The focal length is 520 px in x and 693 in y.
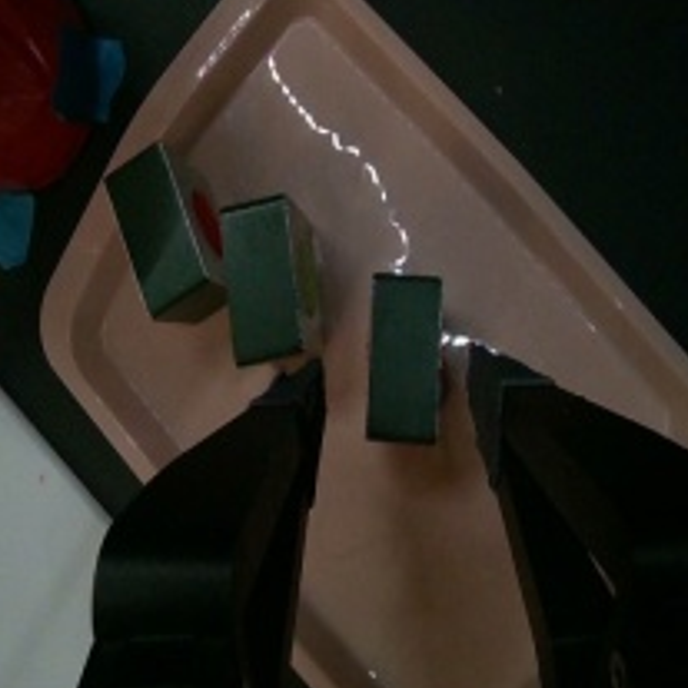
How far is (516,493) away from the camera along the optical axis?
11.7cm

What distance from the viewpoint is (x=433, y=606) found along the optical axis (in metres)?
0.196

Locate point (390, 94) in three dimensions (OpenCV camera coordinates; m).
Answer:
(0.018, -0.074, 0.201)

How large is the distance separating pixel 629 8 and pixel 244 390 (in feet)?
0.617

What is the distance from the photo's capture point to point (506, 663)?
192 mm

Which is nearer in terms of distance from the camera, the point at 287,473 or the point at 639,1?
the point at 287,473

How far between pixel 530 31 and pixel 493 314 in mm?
85

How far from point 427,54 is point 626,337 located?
11.1 centimetres

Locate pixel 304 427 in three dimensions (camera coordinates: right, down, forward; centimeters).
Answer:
(-0.9, 1.4, 11.7)

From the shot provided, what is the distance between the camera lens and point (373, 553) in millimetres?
199

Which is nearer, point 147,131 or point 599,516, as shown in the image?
point 599,516

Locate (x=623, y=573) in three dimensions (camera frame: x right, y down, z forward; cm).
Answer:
(3.9, 2.4, 7.1)

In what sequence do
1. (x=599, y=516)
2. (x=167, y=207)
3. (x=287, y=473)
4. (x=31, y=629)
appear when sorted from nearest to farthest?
(x=599, y=516) < (x=287, y=473) < (x=167, y=207) < (x=31, y=629)

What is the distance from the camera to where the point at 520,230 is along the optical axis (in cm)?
19.3

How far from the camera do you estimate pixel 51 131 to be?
191 mm

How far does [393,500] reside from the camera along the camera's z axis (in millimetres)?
199

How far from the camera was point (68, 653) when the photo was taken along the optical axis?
0.693 feet

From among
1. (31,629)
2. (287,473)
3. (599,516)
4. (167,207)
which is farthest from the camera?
(31,629)

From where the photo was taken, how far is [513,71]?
198 mm

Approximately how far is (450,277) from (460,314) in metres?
0.011

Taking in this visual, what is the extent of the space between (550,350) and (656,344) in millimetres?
36

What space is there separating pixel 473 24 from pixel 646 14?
0.067 m

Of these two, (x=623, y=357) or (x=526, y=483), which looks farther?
(x=623, y=357)
